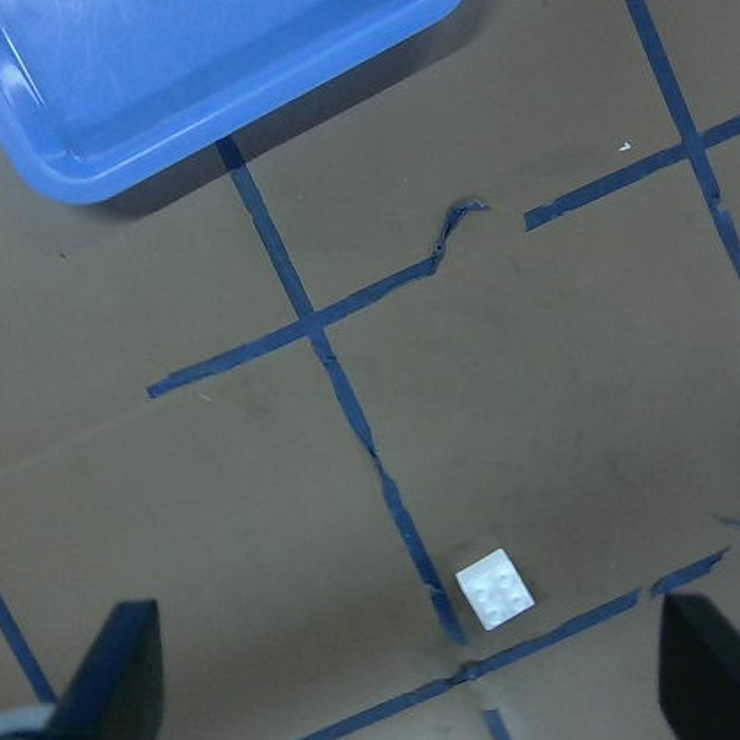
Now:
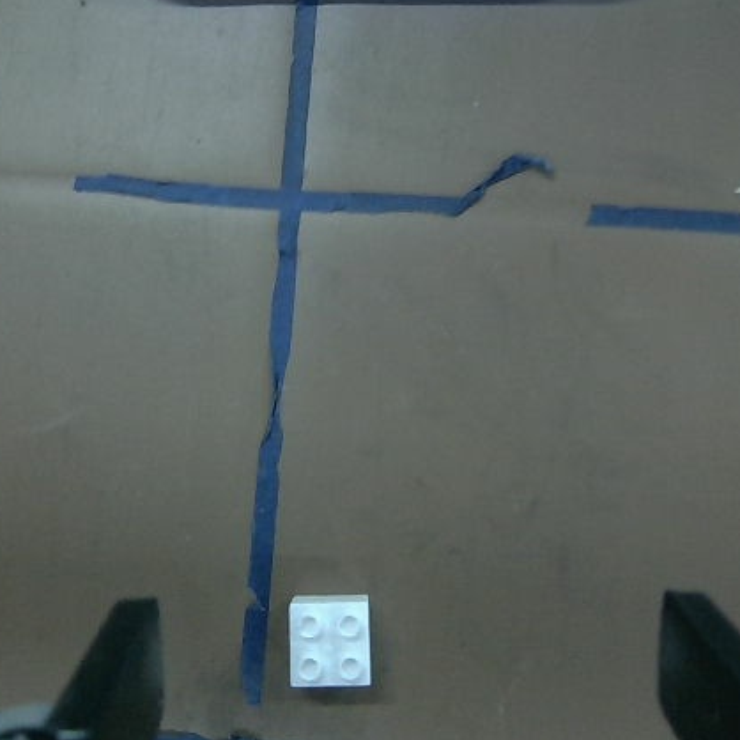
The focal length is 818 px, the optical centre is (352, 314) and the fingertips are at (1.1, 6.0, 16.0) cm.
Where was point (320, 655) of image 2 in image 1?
[496, 605]
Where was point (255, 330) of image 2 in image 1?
[338, 425]
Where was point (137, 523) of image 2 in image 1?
[329, 587]
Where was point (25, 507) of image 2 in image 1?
[251, 617]
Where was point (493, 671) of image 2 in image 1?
[598, 548]
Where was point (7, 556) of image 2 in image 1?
[258, 652]
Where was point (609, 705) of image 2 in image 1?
[678, 527]
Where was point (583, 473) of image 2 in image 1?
[600, 401]
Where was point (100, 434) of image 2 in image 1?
[272, 548]
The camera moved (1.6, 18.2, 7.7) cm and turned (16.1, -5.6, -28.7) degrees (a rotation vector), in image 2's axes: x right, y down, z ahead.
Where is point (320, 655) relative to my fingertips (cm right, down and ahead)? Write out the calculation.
Match in image 1: (496, 605)
Lens distortion: small
With the camera's turn undone = (496, 605) rotated by (-16.1, 5.6, 28.7) degrees = (356, 963)
Shift in y = 963 - 655 = 308 px
Pixels from centre = 963 - 314 = 649 px
Depth = (focal length · move down - pixels from centre · move ahead) / shift = (818 · 18.2 - 649 · 7.7) / 308 = (14887.6 - 4997.3) / 308 = 9890.3 / 308 = 32.1 cm
Right of the camera = (x - centre x) · depth / focal length = (320 - 352) · 32.1 / 818 = -1.3 cm
Down from the camera = (y - centre y) · depth / focal length = (655 - 314) · 32.1 / 818 = 13.4 cm
Offset = (right, down, depth) - fingertips = (-1.3, 13.4, 32.1) - (1.1, 6.0, 16.0) = (-2.4, 7.4, 16.1) cm
Between the fingers? no
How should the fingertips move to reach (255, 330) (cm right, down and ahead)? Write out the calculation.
Match in image 1: (338, 425)
Lens distortion: small
With the camera's turn undone = (338, 425) rotated by (-16.1, 5.6, 28.7) degrees = (302, 663)
Shift in y = 663 - 330 = 333 px
Pixels from centre = 663 - 314 = 349 px
Depth = (focal length · move down - pixels from centre · move ahead) / shift = (818 · 18.2 - 349 · 7.7) / 333 = (14887.6 - 2687.3) / 333 = 12200.3 / 333 = 36.6 cm
Right of the camera = (x - centre x) · depth / focal length = (255 - 352) · 36.6 / 818 = -4.3 cm
Down from the camera = (y - centre y) · depth / focal length = (330 - 314) · 36.6 / 818 = 0.7 cm
Offset = (right, down, depth) - fingertips = (-4.3, 0.7, 36.6) - (1.1, 6.0, 16.0) = (-5.4, -5.3, 20.6) cm
Between the fingers? no
